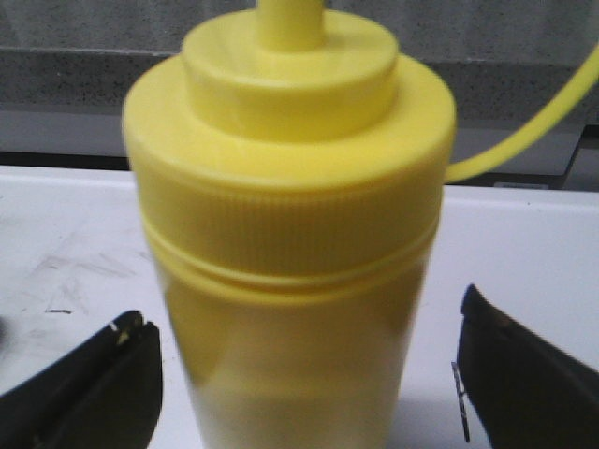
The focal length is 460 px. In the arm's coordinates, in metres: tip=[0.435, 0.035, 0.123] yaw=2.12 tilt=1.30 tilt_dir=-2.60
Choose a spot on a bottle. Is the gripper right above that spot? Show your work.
Bottle: at (290, 140)
Spot straight below the gripper: (308, 339)
Offset right in the picture: about -0.002 m
Offset up in the picture: about -0.006 m (as if seen from straight overhead; perspective puts the point's pixel above the landing spot)
Picture right, in the arm's axes = (cos(yaw), sin(yaw)) = (cos(2.12), sin(2.12)) = (-0.522, 0.853)
Picture up, in the arm's axes = (-sin(yaw), cos(yaw)) = (-0.853, -0.522)
Move = offset right * picture right + offset up * picture up = -0.002 * (-0.522, 0.853) + (-0.006) * (-0.853, -0.522) = (0.006, 0.001) m
Goal = tip + move = (0.435, 0.035) + (0.006, 0.001) = (0.441, 0.036) m
Length of the move = sqrt(0.006^2 + 0.001^2) = 0.006 m
Lined up (within 0.02 m)? 0.006 < 0.02, so yes
